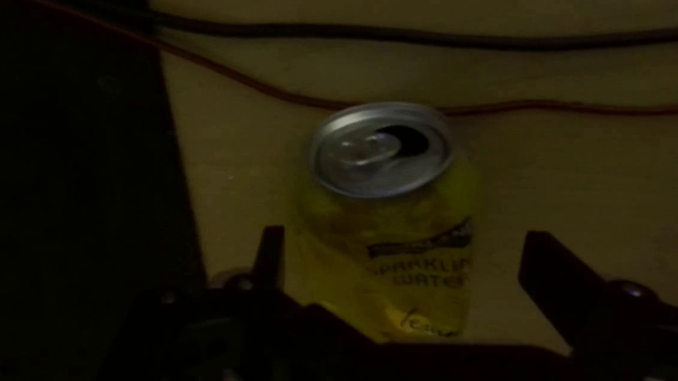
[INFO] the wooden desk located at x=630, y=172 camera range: 20.2 cm
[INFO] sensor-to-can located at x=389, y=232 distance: 16.2 cm
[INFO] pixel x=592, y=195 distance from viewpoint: 21.1 cm
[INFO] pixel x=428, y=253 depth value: 16.4 cm
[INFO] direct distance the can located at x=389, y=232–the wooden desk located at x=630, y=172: 12.2 cm
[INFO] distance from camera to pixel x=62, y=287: 24.8 cm
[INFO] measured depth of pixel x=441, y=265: 16.7 cm
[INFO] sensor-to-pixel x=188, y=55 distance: 15.5 cm
